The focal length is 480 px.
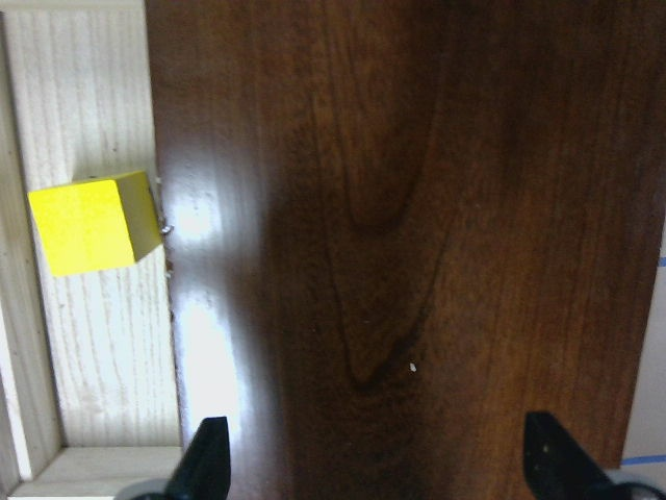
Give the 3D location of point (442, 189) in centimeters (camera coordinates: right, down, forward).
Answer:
(5.3, -3.1, 23.9)

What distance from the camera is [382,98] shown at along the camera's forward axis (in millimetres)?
226

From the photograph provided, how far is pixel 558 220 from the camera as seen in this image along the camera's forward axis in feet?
0.810

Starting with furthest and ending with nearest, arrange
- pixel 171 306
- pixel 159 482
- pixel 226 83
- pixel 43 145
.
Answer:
pixel 159 482
pixel 43 145
pixel 171 306
pixel 226 83

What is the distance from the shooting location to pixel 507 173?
0.239 m

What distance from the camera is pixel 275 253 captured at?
0.791ft

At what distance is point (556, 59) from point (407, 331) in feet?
0.497

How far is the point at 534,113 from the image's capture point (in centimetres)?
23.2

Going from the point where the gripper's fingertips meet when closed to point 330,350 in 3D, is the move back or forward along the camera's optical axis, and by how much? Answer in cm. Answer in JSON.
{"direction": "forward", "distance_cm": 9.7}

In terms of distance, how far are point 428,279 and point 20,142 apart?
0.265 metres

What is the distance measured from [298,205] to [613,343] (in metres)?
0.191

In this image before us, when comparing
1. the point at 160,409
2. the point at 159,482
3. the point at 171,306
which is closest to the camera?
the point at 171,306

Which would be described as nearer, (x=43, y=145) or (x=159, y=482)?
(x=43, y=145)

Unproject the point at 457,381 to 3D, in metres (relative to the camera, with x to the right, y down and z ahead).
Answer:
(0.067, 0.072, 0.268)

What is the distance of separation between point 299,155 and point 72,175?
17.1 centimetres

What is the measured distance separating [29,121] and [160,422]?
22.3 cm

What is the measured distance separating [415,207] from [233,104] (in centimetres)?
10.0

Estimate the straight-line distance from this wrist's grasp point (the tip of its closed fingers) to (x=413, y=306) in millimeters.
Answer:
102

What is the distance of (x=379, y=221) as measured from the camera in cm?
24.1

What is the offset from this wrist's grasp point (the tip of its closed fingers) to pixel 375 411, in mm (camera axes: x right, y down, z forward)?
(10, 32, 109)

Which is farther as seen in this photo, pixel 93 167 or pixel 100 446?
pixel 100 446

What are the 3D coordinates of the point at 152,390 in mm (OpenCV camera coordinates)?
(-133, 100, 350)

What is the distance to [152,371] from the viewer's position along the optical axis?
1.135ft

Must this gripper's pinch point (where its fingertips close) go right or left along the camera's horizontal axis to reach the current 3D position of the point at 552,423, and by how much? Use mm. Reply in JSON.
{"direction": "right", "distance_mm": 48}

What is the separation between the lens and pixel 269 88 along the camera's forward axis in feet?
0.725

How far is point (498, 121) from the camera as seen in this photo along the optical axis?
23.2cm

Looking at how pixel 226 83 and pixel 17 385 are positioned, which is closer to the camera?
pixel 226 83
